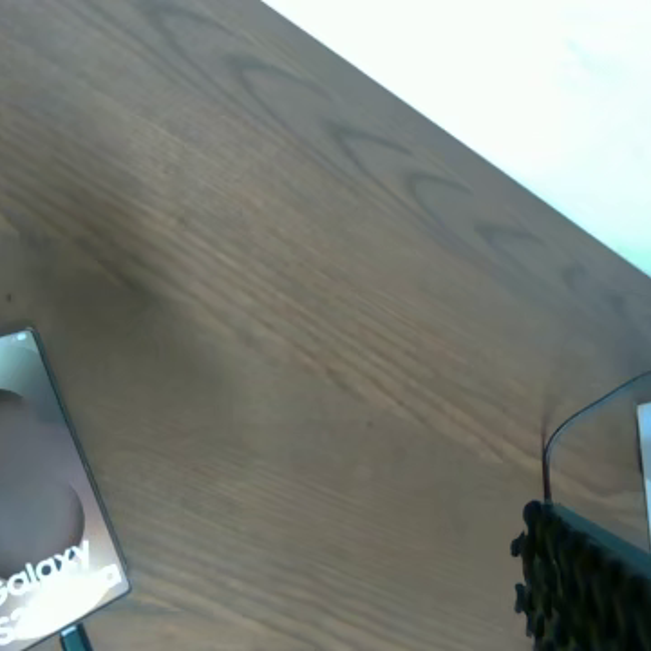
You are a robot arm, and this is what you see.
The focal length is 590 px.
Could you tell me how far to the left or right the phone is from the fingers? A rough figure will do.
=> 13 cm left
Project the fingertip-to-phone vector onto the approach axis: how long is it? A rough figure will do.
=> 18 cm
